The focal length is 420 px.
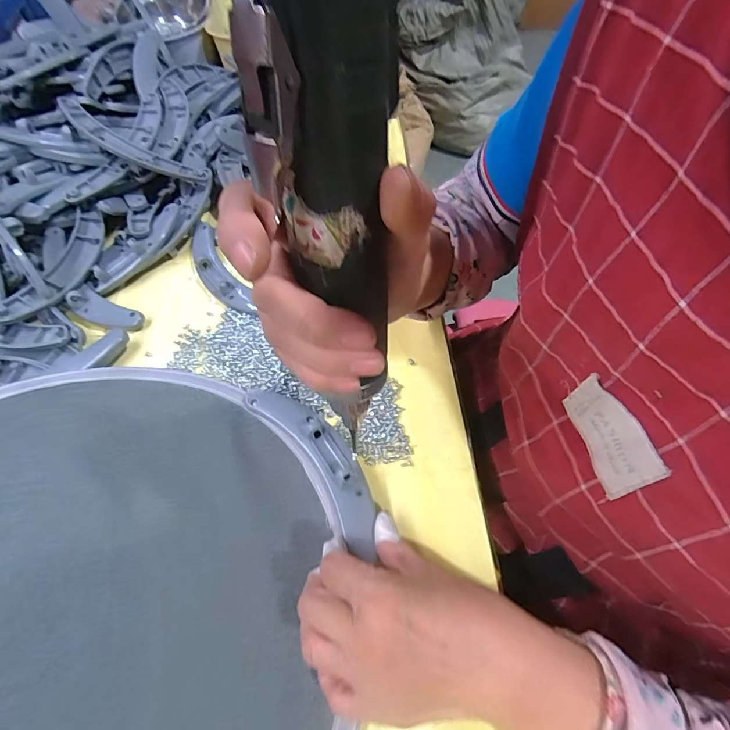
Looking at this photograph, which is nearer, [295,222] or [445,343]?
[295,222]

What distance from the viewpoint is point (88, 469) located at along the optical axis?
316 mm

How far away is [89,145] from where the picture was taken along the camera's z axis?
0.473 m

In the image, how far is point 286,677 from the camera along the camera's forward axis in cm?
25.2

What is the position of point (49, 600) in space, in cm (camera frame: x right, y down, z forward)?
(-19.6, 14.7, 26.3)

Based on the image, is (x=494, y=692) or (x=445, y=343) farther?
(x=445, y=343)

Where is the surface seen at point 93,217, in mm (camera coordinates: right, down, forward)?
(-305, -166, 475)

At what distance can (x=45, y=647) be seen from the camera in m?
0.250

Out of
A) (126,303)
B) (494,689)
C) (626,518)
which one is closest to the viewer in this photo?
(494,689)

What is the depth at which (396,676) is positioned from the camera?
8.21 inches

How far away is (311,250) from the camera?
16.3 cm

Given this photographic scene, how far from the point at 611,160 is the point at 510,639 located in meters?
0.239

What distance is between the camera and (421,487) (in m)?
0.318

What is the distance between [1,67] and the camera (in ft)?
1.578

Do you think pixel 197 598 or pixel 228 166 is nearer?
pixel 197 598

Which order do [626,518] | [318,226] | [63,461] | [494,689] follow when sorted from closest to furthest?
1. [318,226]
2. [494,689]
3. [626,518]
4. [63,461]

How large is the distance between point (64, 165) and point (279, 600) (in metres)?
0.521

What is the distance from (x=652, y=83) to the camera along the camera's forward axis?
0.181 m

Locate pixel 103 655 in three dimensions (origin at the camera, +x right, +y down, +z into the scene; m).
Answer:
(-0.156, 0.173, 0.252)

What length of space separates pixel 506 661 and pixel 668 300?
0.597 ft

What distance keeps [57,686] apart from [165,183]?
0.475m

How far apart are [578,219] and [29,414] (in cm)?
41.9

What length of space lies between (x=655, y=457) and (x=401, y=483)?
165mm
